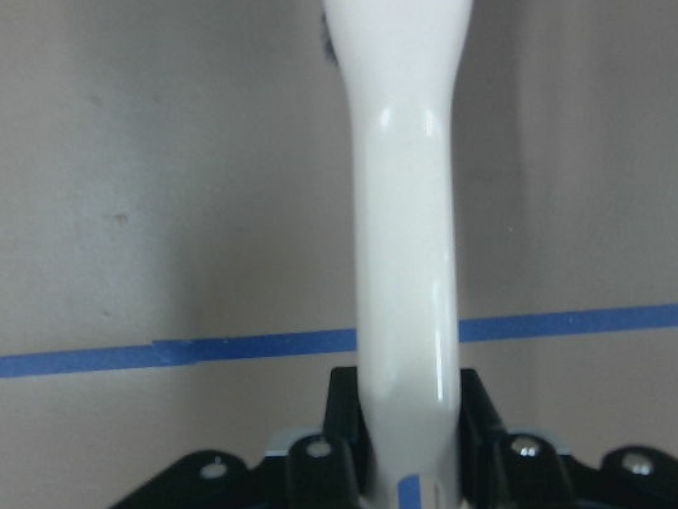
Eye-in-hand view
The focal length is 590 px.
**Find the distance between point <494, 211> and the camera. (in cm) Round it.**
23 centimetres.

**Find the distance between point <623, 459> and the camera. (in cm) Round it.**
11 centimetres.

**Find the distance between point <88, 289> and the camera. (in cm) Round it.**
25 centimetres.

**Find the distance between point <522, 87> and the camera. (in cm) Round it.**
22 centimetres.

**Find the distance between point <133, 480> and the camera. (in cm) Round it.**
26 centimetres.

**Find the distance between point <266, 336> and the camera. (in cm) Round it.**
25 centimetres.

